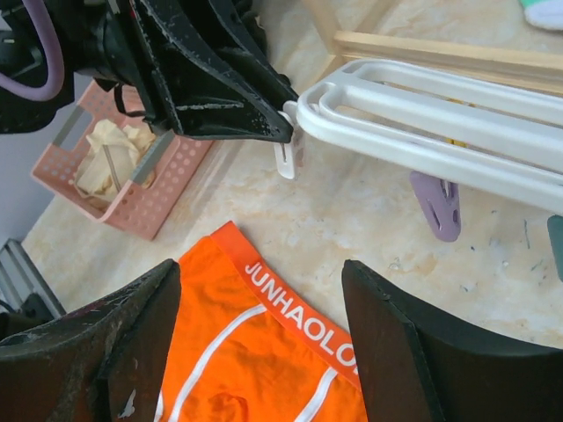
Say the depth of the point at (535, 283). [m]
0.275
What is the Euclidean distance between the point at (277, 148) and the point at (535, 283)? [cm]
21.0
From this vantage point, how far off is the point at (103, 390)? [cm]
7.8
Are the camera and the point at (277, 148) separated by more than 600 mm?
Nope
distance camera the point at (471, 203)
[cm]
32.4
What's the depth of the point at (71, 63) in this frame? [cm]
28.2
